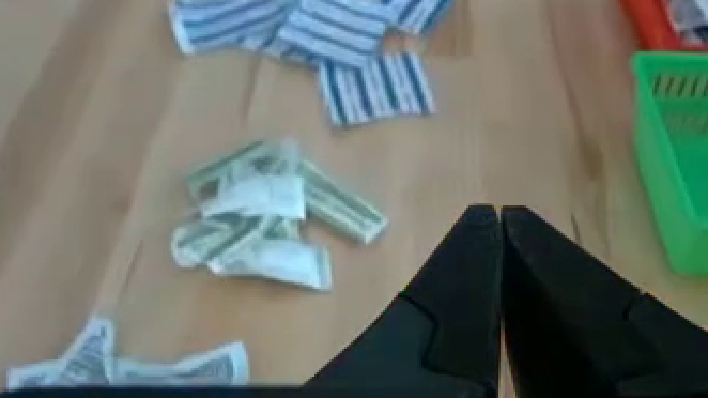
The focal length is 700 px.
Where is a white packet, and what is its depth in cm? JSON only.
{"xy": [291, 264], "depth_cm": 31.7}
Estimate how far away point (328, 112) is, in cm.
39.6
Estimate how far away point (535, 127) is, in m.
0.401
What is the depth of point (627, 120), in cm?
41.2
